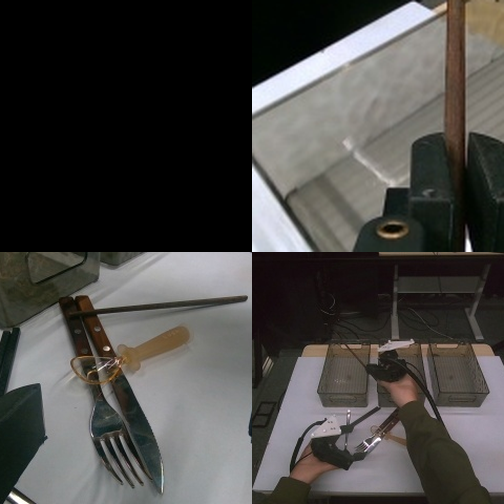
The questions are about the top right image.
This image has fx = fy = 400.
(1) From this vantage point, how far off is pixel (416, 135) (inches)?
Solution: approx. 12.4 in
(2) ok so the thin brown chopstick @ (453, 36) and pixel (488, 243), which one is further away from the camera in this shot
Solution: the thin brown chopstick @ (453, 36)
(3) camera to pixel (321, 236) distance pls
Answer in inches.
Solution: approx. 10.5 in
